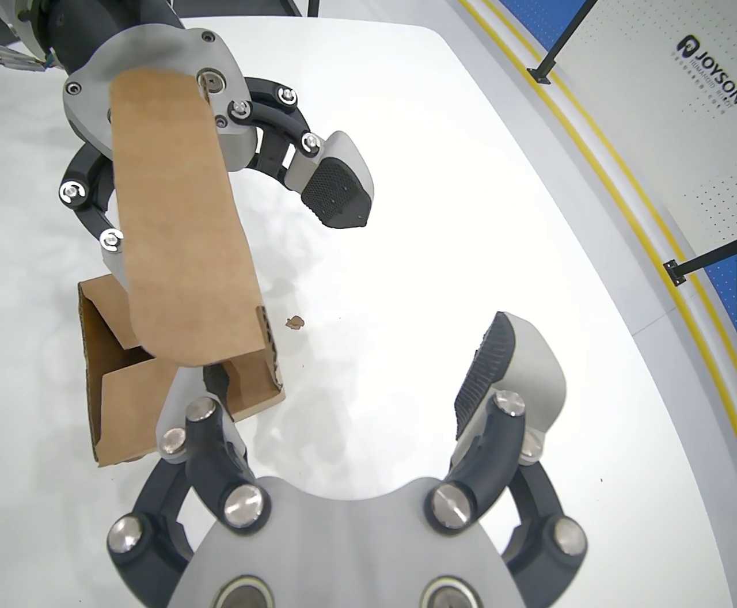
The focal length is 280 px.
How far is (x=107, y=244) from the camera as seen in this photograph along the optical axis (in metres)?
0.111

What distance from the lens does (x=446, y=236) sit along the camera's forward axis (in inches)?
11.21

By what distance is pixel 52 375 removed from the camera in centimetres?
17.8

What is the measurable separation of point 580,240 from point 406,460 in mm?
1547

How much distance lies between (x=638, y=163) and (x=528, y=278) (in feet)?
6.709

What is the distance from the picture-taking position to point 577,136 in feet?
5.167

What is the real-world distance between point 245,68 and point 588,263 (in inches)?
17.99

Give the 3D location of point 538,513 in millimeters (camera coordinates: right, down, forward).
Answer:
(44, 49, 66)

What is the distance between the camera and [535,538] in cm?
6.1

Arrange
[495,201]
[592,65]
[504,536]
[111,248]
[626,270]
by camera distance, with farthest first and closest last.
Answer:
[592,65] → [626,270] → [495,201] → [504,536] → [111,248]

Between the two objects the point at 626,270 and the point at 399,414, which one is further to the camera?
the point at 626,270

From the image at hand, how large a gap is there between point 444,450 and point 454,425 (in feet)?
0.066

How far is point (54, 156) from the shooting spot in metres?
0.226

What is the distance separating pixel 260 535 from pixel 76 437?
0.198 m

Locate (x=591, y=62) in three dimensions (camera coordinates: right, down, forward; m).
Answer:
(1.371, -1.439, 1.437)

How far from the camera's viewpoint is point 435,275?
26.6cm

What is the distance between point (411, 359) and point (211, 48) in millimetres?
225

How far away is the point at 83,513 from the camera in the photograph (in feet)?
0.517

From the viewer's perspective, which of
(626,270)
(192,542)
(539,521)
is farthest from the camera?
(626,270)

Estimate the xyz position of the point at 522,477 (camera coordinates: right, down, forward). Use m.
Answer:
(0.044, 0.045, 0.073)

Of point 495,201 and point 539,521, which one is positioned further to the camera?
point 495,201

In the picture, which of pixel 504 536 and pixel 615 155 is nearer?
pixel 504 536

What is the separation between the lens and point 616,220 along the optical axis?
1410 mm
